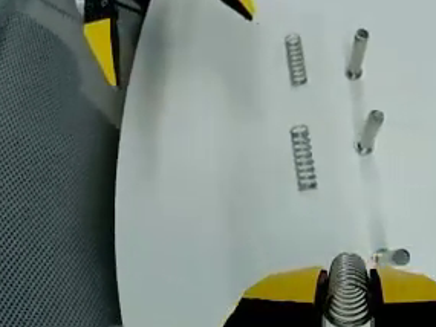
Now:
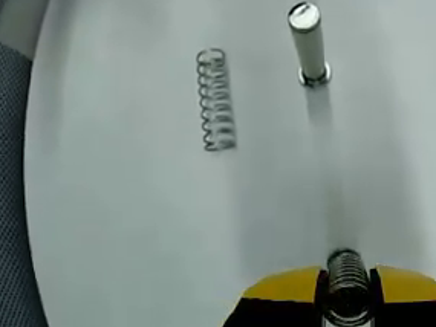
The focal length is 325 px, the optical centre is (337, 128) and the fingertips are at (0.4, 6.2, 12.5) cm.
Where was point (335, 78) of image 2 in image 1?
[376, 149]
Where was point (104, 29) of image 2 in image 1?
[198, 97]
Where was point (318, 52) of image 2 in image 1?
[375, 135]
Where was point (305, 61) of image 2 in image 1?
[361, 136]
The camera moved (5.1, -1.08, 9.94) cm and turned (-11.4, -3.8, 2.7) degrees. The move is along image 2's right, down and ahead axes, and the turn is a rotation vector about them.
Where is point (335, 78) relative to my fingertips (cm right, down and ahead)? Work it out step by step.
In image 1: (376, 149)
Lens distortion: small
With the camera's turn undone = (376, 149) rotated by (11.4, 3.8, -2.7) degrees = (398, 81)
Disparity in x = 398 - 335 = 63 px
Pixels from centre = 398 - 337 = 61 px
Depth = (focal length * move right - pixels from centre * move ahead) / disparity = (325 * 5.1 - 61 * 9.94) / 63 = (1657.5 - 606.34) / 63 = 1051.16 / 63 = 16.7 cm
Right of the camera = (x - centre x) * depth / focal length = (335 - 337) * 16.7 / 325 = -0.1 cm
Down from the camera = (y - centre y) * depth / focal length = (78 - 128) * 16.7 / 325 = -2.6 cm
Offset = (right, down, depth) - fingertips = (-0.1, -2.6, 16.7) - (0.4, 6.2, 12.5) = (-0.5, -8.8, 4.2) cm
If I closed now, would that point be between the fingertips? no
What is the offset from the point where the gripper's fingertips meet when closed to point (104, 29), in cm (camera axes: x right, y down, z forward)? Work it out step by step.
In image 1: (198, 97)
Lens distortion: too large to triangulate
Depth by eye ≈ 17.3 cm
Right of the camera ≈ -15.9 cm
Down from the camera ≈ -6.8 cm
Offset = (right, down, depth) - fingertips = (-15.9, -6.8, 17.3) - (0.4, 6.2, 12.5) = (-16.3, -13.0, 4.8) cm
If I closed now, would that point be between the fingertips? no
